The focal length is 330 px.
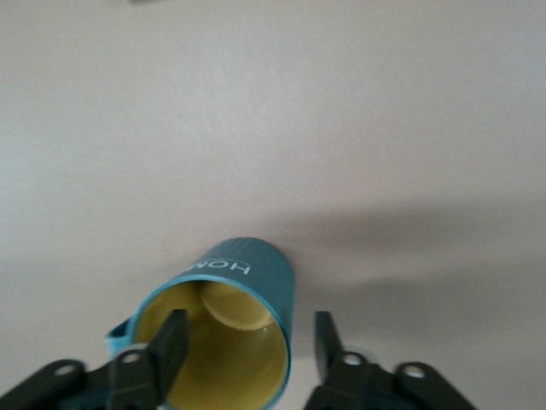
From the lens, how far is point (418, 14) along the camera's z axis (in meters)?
0.222

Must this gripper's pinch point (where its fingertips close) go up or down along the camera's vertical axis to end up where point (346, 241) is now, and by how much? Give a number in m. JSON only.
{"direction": "up", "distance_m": 0.034}

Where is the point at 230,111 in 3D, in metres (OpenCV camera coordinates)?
(-0.033, -0.070, 0.245)

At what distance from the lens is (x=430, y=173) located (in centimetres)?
23.4

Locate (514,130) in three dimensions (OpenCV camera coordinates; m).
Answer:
(0.164, -0.052, 0.224)

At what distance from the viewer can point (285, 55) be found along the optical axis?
0.236 metres

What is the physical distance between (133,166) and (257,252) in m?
0.124

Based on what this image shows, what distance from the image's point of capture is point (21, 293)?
0.933 feet

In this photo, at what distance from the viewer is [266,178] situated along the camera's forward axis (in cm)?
24.8

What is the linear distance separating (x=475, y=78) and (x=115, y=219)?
0.286m

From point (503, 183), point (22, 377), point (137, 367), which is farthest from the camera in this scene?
point (22, 377)

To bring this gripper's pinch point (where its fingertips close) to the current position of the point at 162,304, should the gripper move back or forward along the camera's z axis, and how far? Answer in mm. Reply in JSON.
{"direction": "forward", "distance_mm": 28}

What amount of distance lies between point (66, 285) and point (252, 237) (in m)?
0.168

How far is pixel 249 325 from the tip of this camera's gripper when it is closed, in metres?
0.092

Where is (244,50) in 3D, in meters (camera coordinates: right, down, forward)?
(-0.022, -0.113, 0.238)

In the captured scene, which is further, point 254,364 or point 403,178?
point 403,178

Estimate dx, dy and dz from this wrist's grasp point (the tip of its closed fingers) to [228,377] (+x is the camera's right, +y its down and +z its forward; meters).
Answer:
(-0.017, 0.043, 0.032)

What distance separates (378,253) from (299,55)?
154 millimetres

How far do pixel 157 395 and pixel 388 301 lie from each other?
0.183 meters

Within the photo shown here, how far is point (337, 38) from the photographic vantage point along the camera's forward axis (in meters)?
0.230

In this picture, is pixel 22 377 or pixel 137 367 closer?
pixel 137 367

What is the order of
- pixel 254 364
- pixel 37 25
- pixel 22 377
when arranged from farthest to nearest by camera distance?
pixel 22 377 → pixel 37 25 → pixel 254 364

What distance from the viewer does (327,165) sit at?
9.51 inches

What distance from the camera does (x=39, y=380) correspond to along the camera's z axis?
0.331 ft

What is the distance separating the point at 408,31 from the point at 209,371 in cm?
25.8

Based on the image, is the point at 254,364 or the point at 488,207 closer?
the point at 254,364

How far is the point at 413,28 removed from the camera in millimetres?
224
